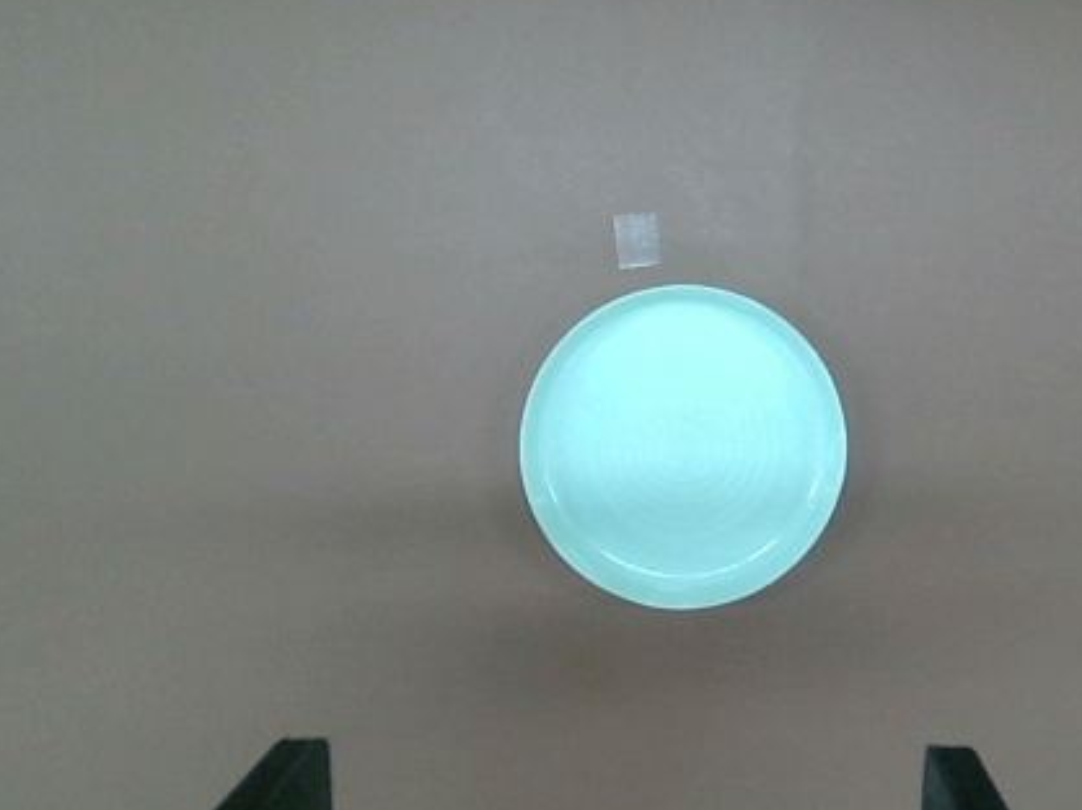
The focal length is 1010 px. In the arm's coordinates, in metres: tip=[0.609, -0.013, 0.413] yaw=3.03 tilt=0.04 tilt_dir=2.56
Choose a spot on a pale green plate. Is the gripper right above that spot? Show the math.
Pale green plate: at (679, 417)
Spot straight below the gripper: (651, 422)
Offset right in the picture ~ 0.017 m
Offset up in the picture ~ 0.003 m
Picture right, in the arm's axes = (cos(yaw), sin(yaw)) = (cos(3.03), sin(3.03)) = (-0.994, 0.111)
Picture up, in the arm's axes = (-sin(yaw), cos(yaw)) = (-0.111, -0.994)
Move = offset right * picture right + offset up * picture up = 0.017 * (-0.994, 0.111) + 0.003 * (-0.111, -0.994) = (-0.017, -0.001) m
New position = tip + move = (0.609, -0.013) + (-0.017, -0.001) = (0.592, -0.014) m
Distance to move = sqrt((-0.017)**2 + (-0.001)**2) = 0.017 m
Lined up (within 0.02 m)? 0.017 < 0.02, so yes
